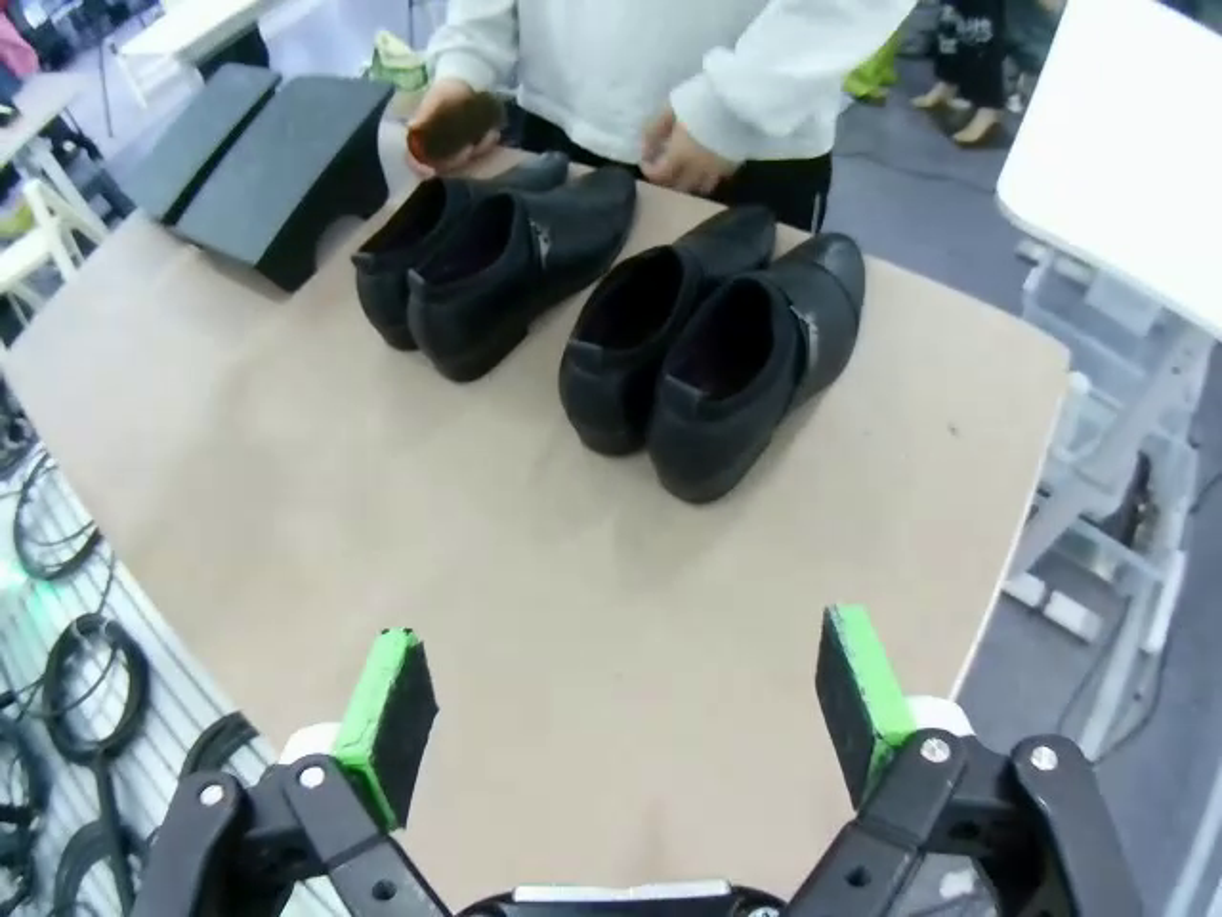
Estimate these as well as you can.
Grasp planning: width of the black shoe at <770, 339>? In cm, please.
9.5 cm
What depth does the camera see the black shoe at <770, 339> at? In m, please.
0.447 m
